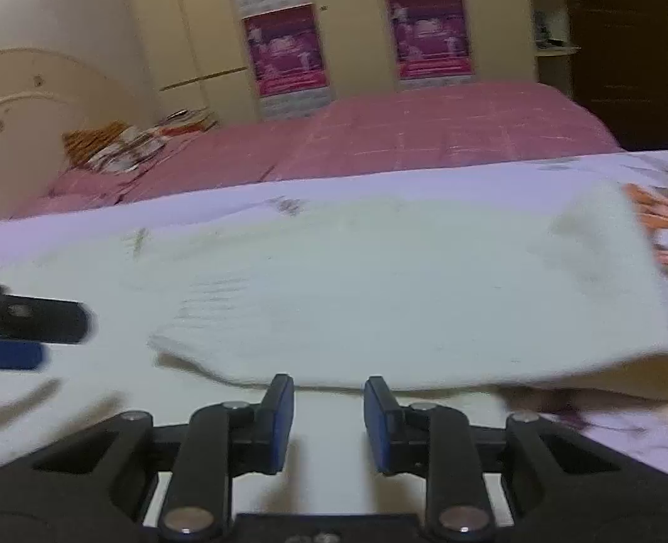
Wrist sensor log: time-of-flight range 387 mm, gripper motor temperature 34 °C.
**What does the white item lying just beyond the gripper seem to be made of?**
Soft fabric

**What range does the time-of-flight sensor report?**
387 mm

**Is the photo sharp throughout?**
No, the image is soft and somewhat blurry, especially toward the edges.

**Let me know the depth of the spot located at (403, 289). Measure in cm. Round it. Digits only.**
26

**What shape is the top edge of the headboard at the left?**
Curved, like an arch

